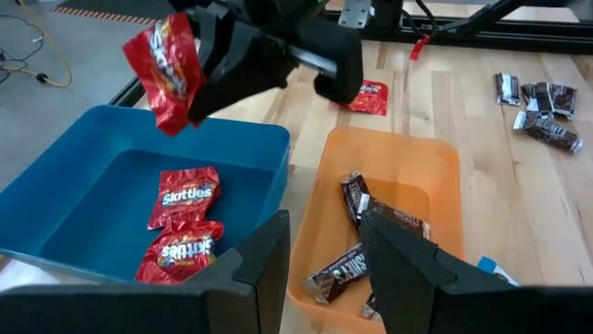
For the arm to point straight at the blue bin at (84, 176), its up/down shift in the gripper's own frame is 75 millimetres down.
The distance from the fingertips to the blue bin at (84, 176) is 366 millimetres.
